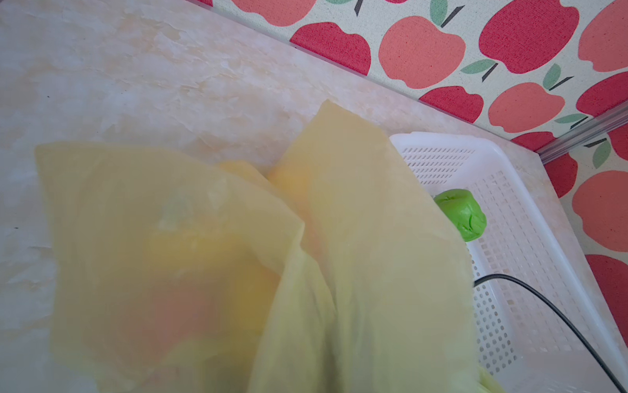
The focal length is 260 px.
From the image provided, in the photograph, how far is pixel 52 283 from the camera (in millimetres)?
231

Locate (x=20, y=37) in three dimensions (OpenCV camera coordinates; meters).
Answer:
(-0.344, -0.174, 0.298)

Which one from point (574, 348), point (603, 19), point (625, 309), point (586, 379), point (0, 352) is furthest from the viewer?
point (625, 309)

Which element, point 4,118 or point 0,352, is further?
point 4,118

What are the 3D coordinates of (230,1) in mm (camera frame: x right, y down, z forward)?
(-153, -335, 466)

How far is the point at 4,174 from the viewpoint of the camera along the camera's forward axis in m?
0.245

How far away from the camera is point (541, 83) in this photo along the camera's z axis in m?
0.600

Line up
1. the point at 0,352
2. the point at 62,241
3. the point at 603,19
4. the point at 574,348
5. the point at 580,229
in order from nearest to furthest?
the point at 0,352 → the point at 62,241 → the point at 574,348 → the point at 603,19 → the point at 580,229

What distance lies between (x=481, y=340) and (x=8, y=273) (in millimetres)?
549

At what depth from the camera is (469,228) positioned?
1.365ft

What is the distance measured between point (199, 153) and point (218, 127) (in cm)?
4.9

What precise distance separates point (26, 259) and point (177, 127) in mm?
186

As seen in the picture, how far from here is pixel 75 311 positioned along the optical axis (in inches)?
8.93

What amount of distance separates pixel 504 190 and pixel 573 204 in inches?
17.96

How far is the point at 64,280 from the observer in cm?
23.2

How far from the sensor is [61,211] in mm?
249

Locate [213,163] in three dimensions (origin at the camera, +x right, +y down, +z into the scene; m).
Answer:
(-0.129, -0.041, 0.334)

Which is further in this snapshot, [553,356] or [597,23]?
[597,23]

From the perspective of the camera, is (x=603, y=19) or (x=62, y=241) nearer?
(x=62, y=241)

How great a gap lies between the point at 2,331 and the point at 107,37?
1.082ft

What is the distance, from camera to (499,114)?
68.1cm

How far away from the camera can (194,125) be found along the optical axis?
345 mm

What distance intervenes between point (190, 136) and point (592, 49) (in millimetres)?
789
